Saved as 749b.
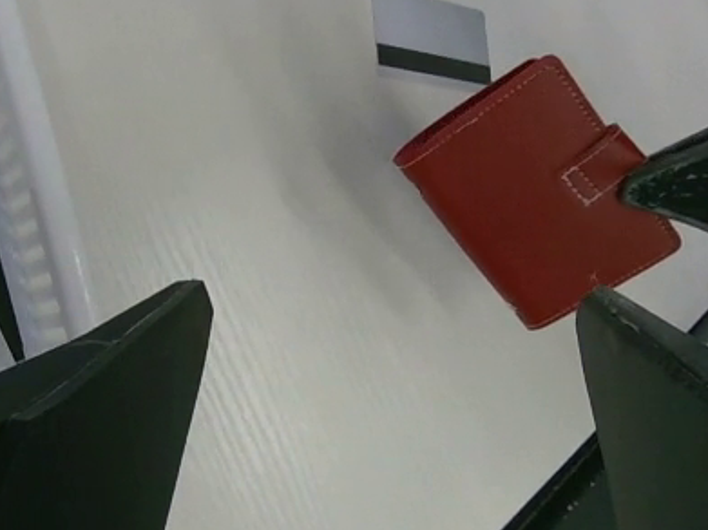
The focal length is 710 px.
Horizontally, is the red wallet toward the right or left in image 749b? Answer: right
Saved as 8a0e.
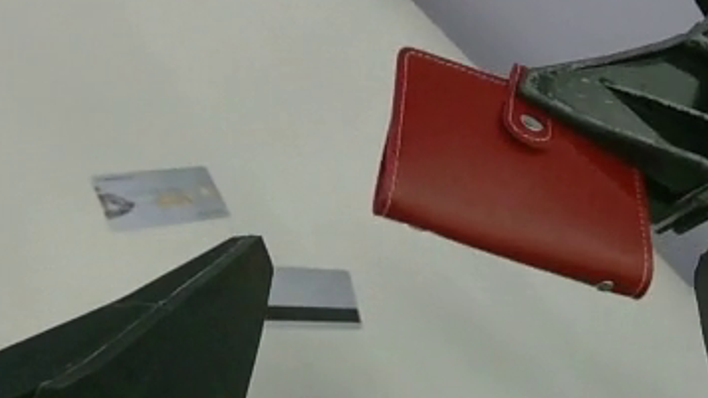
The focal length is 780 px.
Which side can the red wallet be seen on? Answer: right
